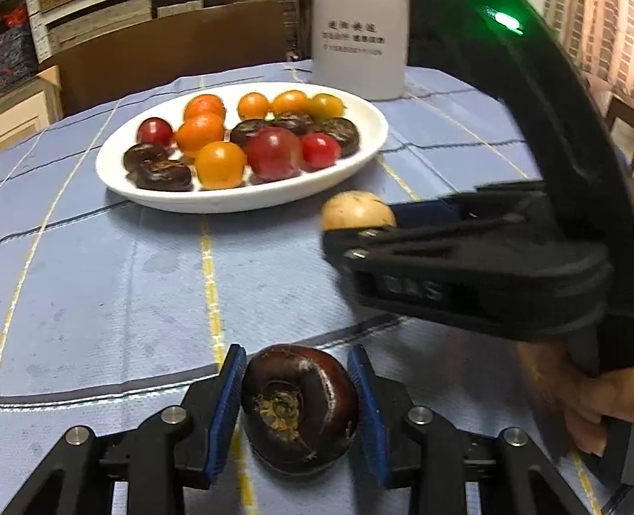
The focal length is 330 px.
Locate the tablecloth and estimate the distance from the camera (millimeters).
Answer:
(88,306), 161 millimeters

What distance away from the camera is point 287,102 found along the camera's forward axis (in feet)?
0.978

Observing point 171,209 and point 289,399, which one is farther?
point 171,209

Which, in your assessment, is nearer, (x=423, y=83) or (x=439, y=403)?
(x=439, y=403)

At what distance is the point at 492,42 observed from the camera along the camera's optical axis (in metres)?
0.061

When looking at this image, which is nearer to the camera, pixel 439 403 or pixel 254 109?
pixel 439 403

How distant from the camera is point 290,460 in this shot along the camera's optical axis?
0.088 meters

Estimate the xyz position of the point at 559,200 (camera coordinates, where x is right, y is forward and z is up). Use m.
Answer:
(0.063, 0.067, 0.016)

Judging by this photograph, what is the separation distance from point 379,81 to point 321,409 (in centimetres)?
43.1

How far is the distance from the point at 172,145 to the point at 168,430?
0.291m

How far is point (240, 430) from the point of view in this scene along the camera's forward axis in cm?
12.1

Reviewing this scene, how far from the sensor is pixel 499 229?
0.301 ft

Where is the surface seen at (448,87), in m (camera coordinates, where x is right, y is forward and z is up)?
(0.229, 0.475, 0.293)

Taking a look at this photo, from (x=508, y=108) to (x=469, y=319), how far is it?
0.190 feet

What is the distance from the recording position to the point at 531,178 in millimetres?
285

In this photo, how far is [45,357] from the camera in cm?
13.4

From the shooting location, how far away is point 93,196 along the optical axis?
0.246 meters

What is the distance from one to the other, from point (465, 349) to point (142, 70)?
3.928 ft
